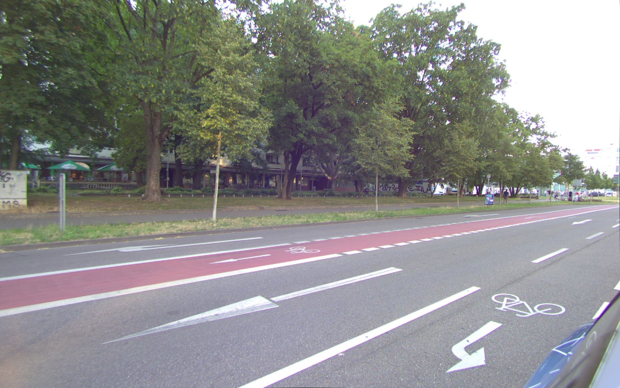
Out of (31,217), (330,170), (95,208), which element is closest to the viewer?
(31,217)

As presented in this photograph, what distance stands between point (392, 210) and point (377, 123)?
19.5ft

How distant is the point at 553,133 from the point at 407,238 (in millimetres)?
56845

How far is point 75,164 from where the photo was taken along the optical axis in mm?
36004

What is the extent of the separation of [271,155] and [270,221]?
51896 millimetres

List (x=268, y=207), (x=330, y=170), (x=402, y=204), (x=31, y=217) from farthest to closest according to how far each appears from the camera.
1. (x=330, y=170)
2. (x=402, y=204)
3. (x=268, y=207)
4. (x=31, y=217)

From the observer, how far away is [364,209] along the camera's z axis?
20265mm

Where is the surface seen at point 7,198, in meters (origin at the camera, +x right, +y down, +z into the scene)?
(-11.73, 0.31, 12.62)

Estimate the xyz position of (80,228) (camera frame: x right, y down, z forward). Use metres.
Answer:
(-7.16, 1.17, 10.20)

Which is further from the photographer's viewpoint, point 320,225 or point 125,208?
point 125,208

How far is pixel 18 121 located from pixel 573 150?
64508 mm

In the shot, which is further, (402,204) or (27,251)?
(402,204)

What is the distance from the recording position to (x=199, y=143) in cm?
1205

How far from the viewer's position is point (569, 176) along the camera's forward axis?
163 feet

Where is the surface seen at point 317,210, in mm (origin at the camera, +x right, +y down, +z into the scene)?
(663, 1164, 18649)

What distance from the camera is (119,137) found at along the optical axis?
1790cm

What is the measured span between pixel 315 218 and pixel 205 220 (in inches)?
186

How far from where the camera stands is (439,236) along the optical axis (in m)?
10.5

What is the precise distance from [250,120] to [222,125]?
0.97m

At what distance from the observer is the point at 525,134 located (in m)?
47.6

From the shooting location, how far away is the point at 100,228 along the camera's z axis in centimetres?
974

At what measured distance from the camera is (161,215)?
46.9 ft

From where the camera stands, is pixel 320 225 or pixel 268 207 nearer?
pixel 320 225
